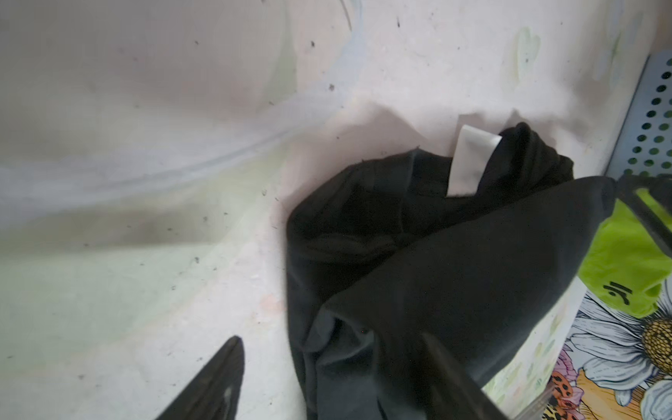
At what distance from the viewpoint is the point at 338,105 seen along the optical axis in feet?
0.432

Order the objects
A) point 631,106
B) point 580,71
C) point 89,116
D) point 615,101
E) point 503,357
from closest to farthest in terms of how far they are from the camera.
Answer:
point 89,116 → point 503,357 → point 580,71 → point 615,101 → point 631,106

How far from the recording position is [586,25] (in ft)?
0.792

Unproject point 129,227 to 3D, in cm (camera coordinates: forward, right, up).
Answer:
(10.0, -8.0, -0.6)

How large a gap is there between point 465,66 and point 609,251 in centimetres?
40.1

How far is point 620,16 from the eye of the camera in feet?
0.895

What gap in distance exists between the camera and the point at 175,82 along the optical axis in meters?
0.094

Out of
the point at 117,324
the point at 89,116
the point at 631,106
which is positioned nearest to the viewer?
the point at 89,116

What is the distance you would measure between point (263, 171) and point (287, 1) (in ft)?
0.220

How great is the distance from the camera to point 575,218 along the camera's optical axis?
0.605ft

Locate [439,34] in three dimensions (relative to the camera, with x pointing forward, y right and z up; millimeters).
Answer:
(153, 61, 97)

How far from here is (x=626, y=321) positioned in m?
0.575

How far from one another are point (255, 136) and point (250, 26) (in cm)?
4.0

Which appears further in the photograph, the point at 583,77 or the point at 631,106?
the point at 631,106

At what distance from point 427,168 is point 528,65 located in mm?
131

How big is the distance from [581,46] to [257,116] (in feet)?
1.042

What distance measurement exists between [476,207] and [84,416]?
0.821 feet

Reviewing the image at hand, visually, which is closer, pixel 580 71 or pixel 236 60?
pixel 236 60

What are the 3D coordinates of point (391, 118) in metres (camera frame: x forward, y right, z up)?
(0.152, 0.033, 0.050)

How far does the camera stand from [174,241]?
110mm

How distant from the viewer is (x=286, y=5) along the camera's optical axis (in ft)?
0.348

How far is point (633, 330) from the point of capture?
568 mm
